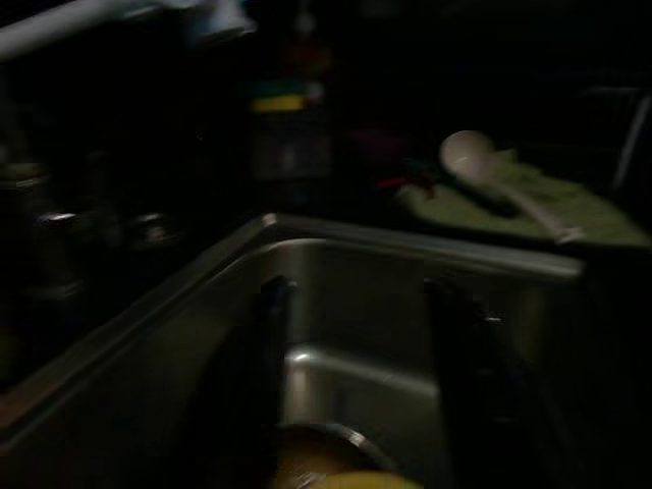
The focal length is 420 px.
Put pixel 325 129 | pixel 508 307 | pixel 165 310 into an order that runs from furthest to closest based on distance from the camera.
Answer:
pixel 325 129 → pixel 508 307 → pixel 165 310

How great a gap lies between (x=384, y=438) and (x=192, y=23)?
44.0 centimetres

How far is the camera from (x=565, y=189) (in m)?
0.564

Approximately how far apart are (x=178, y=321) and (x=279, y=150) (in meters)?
0.317

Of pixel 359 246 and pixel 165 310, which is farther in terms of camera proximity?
pixel 359 246

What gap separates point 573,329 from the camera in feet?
1.314

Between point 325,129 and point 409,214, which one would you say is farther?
point 325,129

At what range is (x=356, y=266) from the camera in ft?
1.638

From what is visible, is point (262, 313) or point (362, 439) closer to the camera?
point (262, 313)

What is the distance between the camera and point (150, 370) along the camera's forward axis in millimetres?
357

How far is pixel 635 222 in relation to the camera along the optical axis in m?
0.496

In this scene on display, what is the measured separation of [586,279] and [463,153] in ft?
0.867

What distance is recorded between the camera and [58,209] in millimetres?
321

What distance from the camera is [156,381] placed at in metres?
0.364

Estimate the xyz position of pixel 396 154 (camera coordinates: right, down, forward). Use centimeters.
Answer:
(10.5, -12.9, 62.7)

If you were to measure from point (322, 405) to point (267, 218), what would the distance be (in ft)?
0.790

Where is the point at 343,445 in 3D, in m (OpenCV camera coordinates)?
(0.016, 0.194, 0.392)

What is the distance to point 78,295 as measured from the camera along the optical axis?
0.347 meters

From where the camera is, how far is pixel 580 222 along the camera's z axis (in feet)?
1.584

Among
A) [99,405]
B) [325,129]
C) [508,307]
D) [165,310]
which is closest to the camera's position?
[99,405]

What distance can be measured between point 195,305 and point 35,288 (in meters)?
0.128

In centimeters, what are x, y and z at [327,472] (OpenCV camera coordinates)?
(0.1, 21.1, 37.7)

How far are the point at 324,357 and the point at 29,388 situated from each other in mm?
333
